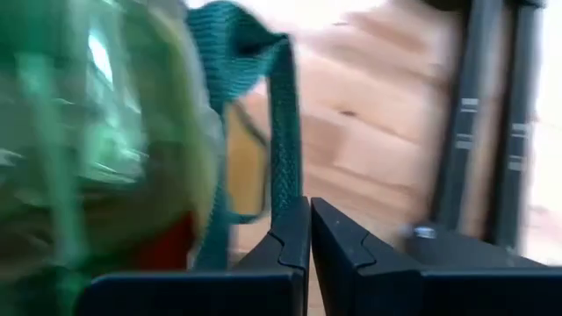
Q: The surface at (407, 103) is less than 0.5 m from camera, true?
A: yes
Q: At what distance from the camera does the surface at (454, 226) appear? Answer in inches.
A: 9.0 in
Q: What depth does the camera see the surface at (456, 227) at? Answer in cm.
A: 23.0 cm
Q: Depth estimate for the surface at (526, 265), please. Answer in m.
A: 0.221 m
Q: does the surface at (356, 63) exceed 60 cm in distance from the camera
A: no
